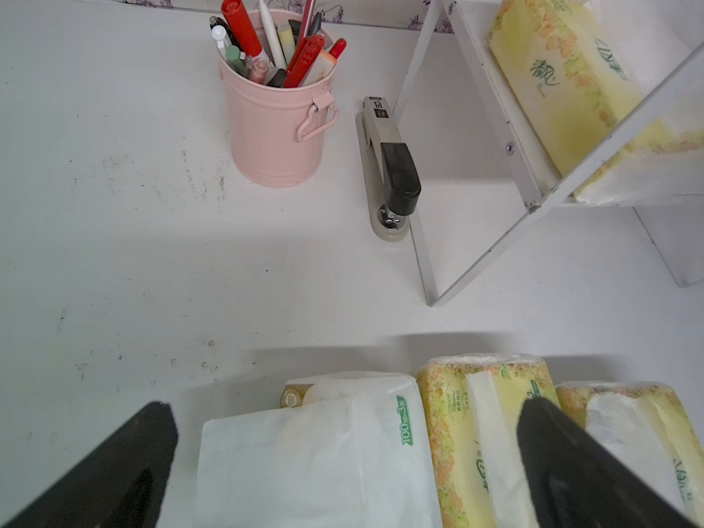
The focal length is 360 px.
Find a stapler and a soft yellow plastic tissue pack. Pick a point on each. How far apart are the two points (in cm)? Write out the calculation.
Stapler: pixel (390, 179), depth ≈ 31.2 cm
Soft yellow plastic tissue pack: pixel (519, 373), depth ≈ 25.9 cm
Difference across the image ≈ 16.0 cm
Depth difference = 31.2 − 25.9 = 5.3 cm
Distance = √(difference across the image² + depth difference²) = √(16.0² + 5.3²) = 16.9 cm
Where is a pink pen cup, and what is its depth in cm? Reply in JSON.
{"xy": [279, 121], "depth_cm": 28.4}
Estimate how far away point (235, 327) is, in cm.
28.4
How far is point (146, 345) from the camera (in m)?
0.267
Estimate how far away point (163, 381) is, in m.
0.257
